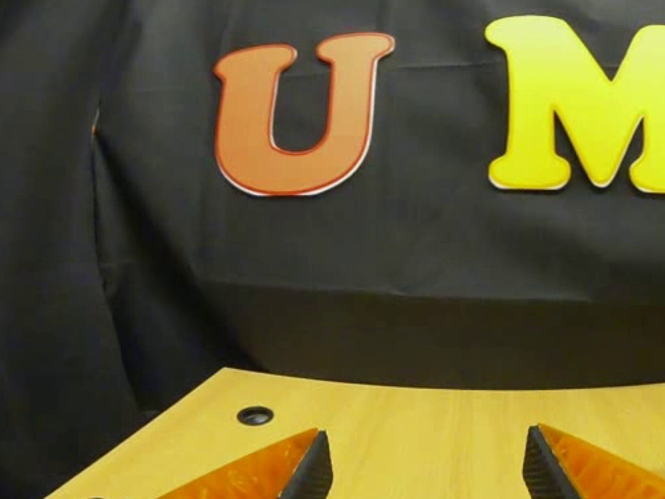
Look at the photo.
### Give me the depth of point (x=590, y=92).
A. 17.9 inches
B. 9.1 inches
A

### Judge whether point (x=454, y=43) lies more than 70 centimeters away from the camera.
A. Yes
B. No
B

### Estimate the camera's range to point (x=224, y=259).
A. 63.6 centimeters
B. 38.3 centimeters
A

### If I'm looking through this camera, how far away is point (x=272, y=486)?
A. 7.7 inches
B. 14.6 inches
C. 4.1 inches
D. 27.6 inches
C

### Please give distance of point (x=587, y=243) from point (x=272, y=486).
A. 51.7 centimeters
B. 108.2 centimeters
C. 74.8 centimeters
A

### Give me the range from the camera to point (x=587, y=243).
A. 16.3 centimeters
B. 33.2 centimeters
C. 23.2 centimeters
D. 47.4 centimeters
D

